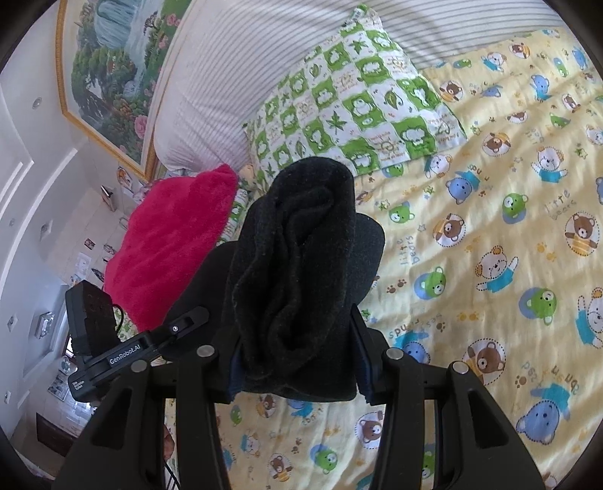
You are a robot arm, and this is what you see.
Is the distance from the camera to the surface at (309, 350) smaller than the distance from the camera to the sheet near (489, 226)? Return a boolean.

True

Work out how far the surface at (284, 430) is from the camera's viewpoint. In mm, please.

Roughly 165 mm

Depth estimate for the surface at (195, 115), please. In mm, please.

Roughly 442 mm

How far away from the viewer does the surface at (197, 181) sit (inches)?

Roughly 19.3 in

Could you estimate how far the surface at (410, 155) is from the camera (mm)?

Roughly 222 mm

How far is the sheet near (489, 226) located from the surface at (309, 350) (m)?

Roughly 0.158 m

